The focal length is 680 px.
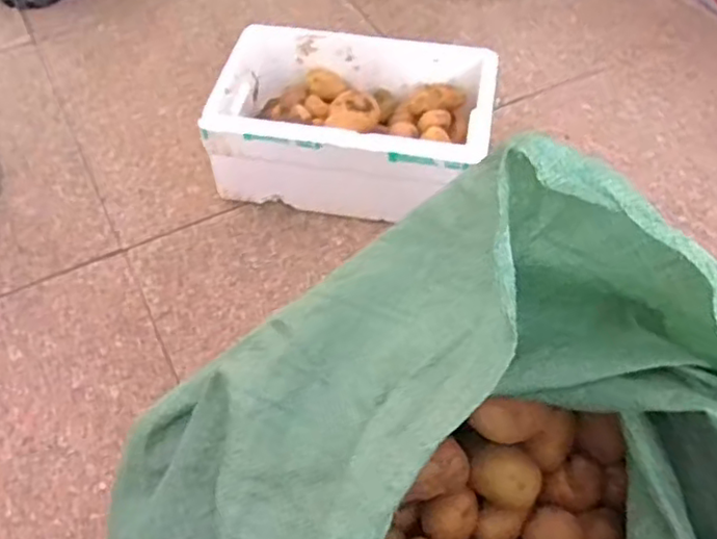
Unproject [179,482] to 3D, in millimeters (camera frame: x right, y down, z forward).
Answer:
(-132, 156, 499)

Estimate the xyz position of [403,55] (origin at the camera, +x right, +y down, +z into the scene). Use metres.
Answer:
(0.072, -0.342, 1.087)

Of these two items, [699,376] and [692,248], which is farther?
[699,376]

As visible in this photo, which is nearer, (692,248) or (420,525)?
(692,248)

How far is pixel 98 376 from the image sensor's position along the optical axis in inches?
34.83

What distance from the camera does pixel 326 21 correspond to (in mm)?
1353

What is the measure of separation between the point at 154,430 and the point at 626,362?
1.177 ft

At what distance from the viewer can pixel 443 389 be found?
0.367 metres

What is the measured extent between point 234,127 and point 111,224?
26.7 centimetres

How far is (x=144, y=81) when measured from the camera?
129.5 centimetres

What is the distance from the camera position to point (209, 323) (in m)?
0.933

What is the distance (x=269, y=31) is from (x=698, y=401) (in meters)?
0.890

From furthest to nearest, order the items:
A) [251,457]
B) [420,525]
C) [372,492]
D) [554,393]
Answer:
[420,525] > [554,393] > [251,457] > [372,492]

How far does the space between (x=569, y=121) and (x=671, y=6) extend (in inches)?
19.77

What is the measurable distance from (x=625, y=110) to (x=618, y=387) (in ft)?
3.131

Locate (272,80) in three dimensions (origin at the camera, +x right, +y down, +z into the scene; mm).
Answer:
(-142, -313, 1128)

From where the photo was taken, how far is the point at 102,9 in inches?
58.13

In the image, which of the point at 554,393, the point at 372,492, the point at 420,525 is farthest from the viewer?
the point at 420,525

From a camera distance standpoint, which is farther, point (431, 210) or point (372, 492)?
point (431, 210)

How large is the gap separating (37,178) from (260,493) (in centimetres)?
89.8

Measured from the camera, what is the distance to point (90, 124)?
1218 mm

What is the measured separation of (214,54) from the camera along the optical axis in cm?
131.7

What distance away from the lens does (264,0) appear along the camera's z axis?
1433mm
